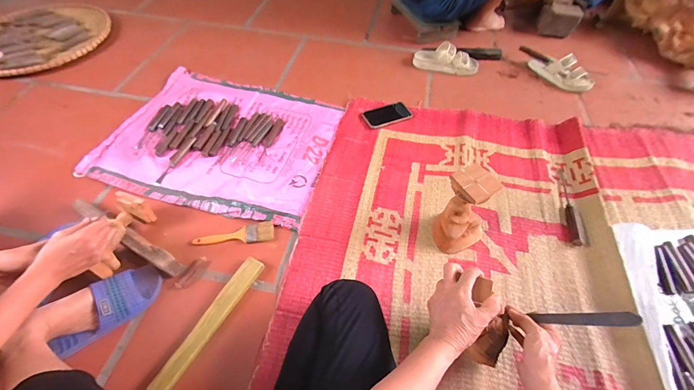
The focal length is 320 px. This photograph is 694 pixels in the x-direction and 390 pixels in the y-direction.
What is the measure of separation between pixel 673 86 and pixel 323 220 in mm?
1086

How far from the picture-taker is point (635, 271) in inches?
25.46

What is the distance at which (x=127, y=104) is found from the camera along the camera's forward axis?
99.5 centimetres

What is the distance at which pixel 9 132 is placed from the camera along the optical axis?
2.952 feet

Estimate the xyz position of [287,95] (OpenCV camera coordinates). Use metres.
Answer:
(-0.191, -0.320, 1.022)

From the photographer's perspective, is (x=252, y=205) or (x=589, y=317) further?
(x=252, y=205)

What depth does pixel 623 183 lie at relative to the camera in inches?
32.70

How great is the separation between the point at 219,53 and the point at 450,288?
1.09m

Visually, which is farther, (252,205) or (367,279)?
(252,205)

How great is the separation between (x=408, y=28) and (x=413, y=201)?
2.755 feet

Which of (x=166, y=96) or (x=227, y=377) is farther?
(x=166, y=96)

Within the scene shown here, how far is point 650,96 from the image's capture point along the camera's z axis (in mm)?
932

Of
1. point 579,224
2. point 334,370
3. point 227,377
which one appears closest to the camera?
point 334,370

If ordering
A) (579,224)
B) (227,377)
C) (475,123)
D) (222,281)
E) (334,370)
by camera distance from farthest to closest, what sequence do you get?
1. (475,123)
2. (579,224)
3. (222,281)
4. (227,377)
5. (334,370)

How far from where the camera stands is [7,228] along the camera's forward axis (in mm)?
732

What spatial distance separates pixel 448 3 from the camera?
1.07 m

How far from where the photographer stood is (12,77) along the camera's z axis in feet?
3.37

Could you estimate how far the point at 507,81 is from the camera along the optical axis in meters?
1.08

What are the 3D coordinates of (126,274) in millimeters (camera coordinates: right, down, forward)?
(-442, 159, 640)

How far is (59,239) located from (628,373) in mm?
1045

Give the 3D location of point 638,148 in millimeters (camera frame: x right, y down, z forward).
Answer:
(805, -130, 882)

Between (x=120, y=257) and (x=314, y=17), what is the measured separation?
1.12 meters

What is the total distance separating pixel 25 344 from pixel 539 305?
919 mm
